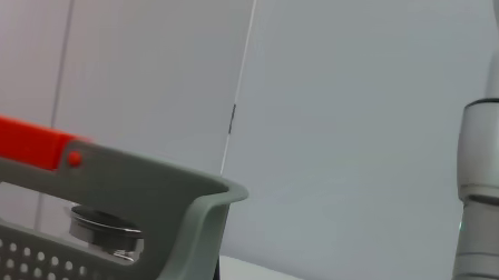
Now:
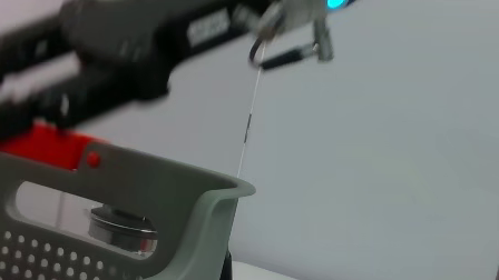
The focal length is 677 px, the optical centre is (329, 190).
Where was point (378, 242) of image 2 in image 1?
[366, 236]
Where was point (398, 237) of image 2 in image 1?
[386, 230]
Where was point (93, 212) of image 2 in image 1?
[74, 211]
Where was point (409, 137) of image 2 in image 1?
[397, 128]
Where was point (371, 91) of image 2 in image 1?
[359, 82]
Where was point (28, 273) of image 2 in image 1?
[7, 279]
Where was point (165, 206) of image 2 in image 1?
[152, 208]
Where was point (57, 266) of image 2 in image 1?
[37, 271]
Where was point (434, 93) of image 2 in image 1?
[423, 84]
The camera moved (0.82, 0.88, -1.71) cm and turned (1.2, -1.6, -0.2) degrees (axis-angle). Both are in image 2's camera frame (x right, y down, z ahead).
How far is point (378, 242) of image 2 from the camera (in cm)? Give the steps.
Match in image 1: (366, 236)
Lens distortion: small
With the camera's turn undone = (366, 236) rotated by (-1.2, 1.6, 0.2) degrees = (385, 251)
Disparity in y = 251 − 242 = 9 px, too small to triangulate
Estimated depth ≈ 87.1 cm
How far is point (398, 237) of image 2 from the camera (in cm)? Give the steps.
Match in image 1: (386, 230)
Lens distortion: small
With the camera's turn undone = (386, 230) rotated by (-1.2, 1.6, 0.2) degrees = (405, 245)
Disparity in y = 245 − 237 = 8 px, too small to triangulate
Estimated depth ≈ 86.3 cm
